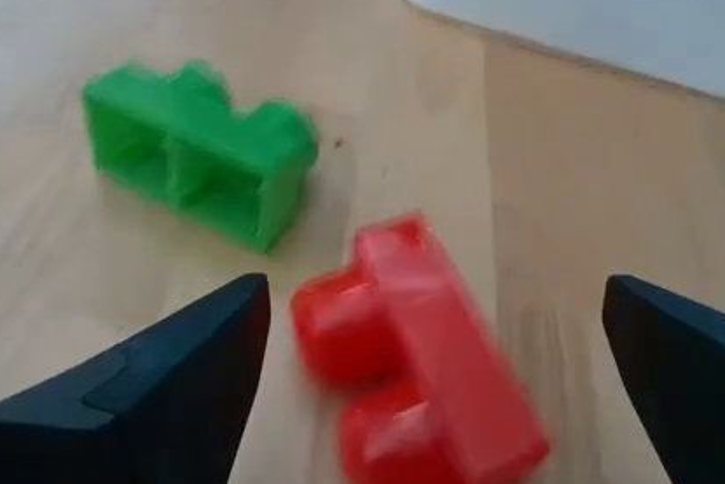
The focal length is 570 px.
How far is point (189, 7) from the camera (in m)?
0.246
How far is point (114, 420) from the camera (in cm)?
5.8
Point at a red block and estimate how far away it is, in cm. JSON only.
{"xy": [414, 380], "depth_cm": 11.9}
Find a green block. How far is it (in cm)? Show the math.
Location: (194, 152)
Opposite edges: (163, 203), (224, 84)
Size in pixels = √((224 - 163)² + (203 - 84)²) = 134 px
Actual size ≈ 4.1 cm
Depth = focal length · actual size / size in pixels = 570 · 4.1 / 134 = 17.4 cm
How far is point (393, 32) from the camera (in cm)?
25.3
